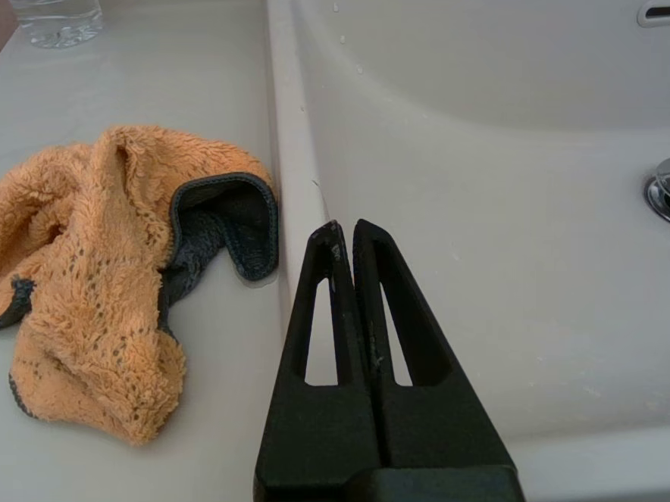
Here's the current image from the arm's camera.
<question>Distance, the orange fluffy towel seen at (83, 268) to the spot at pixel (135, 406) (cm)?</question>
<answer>Just about 5.4 centimetres.</answer>
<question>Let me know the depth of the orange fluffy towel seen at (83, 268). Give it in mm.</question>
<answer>Roughly 176 millimetres.</answer>
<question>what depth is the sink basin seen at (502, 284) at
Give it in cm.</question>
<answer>29.5 centimetres, roughly.</answer>
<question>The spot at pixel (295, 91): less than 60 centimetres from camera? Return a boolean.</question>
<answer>True</answer>
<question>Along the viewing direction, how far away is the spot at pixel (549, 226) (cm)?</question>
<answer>That's 33.8 centimetres.</answer>
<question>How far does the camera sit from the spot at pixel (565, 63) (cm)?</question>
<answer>About 42.6 centimetres.</answer>
